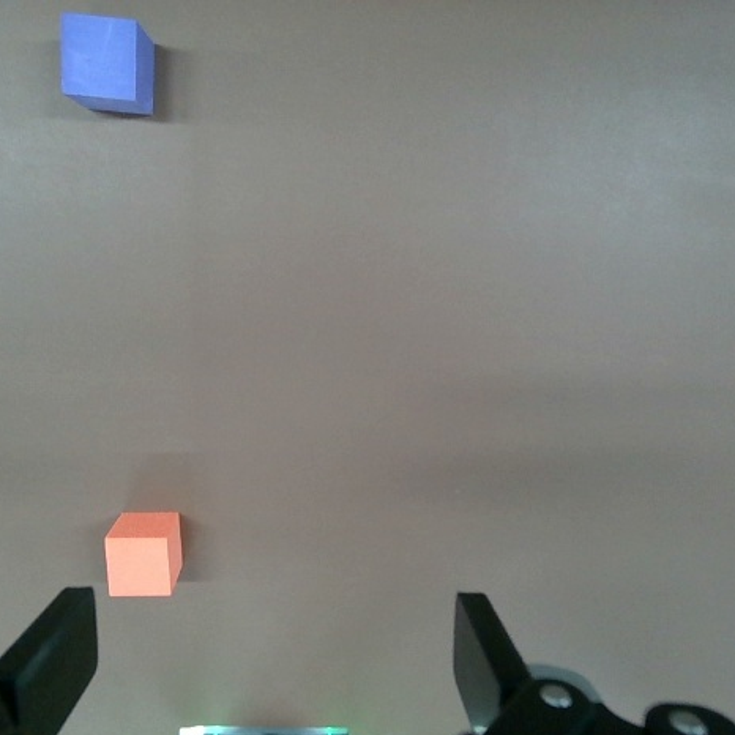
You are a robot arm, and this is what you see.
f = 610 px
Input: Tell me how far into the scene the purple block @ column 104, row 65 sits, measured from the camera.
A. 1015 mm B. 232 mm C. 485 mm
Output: C
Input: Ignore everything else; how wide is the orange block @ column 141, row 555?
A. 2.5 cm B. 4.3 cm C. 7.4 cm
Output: C
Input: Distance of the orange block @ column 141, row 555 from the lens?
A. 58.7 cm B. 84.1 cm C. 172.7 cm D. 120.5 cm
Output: A
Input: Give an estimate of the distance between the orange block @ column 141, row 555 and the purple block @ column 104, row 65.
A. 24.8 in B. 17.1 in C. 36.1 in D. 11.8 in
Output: B
